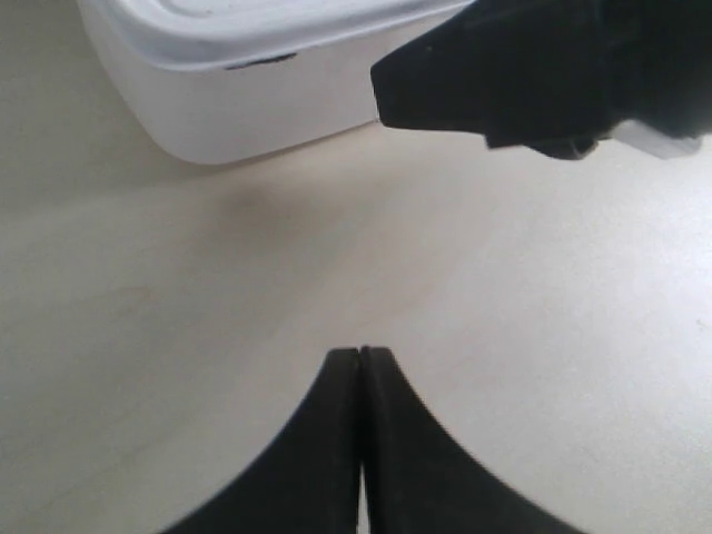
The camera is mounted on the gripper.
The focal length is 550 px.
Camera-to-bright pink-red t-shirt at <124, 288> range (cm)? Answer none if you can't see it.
none
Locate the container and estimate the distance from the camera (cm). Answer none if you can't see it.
<246, 95>, 16.8 centimeters
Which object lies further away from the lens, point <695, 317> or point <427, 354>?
point <695, 317>
